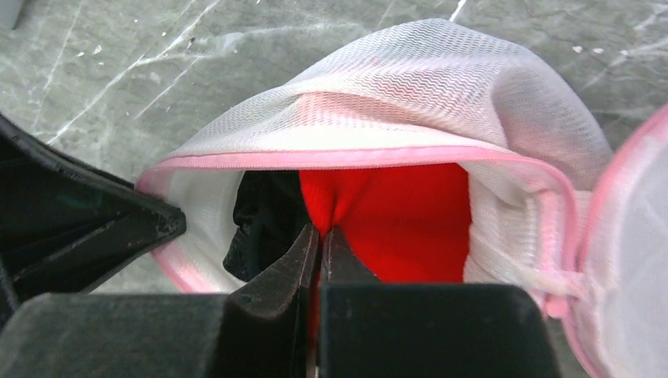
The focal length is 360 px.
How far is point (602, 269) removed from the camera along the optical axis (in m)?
0.13

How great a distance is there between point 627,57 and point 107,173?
10.77 inches

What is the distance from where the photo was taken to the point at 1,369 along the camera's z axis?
3.0cm

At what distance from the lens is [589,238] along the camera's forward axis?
136mm

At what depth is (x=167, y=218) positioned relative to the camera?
0.18 m

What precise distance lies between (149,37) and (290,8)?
0.10 metres

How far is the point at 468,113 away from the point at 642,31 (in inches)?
5.99

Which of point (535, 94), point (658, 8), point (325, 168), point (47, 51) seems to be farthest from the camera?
point (47, 51)

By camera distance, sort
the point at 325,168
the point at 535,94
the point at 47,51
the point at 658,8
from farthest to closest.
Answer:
the point at 47,51 → the point at 658,8 → the point at 535,94 → the point at 325,168

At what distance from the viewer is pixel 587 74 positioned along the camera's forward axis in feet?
0.65

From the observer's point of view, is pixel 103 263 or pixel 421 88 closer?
pixel 421 88

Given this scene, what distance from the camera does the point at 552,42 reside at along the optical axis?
0.20 m

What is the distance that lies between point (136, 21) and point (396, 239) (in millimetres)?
224

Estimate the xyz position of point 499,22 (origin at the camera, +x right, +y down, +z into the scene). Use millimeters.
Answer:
(96, -97, 206)

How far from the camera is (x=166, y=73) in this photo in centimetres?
23.7

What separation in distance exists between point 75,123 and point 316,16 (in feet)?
0.58

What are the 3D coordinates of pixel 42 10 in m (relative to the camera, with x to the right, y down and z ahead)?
(-0.204, -0.125, 0.253)

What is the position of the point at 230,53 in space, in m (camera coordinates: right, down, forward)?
(-0.066, -0.086, 0.231)

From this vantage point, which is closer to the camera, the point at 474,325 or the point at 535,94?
the point at 474,325

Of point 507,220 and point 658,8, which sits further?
point 658,8

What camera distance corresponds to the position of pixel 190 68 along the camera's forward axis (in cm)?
23.5

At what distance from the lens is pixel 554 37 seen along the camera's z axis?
0.20 metres

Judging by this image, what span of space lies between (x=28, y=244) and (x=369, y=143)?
0.13 metres
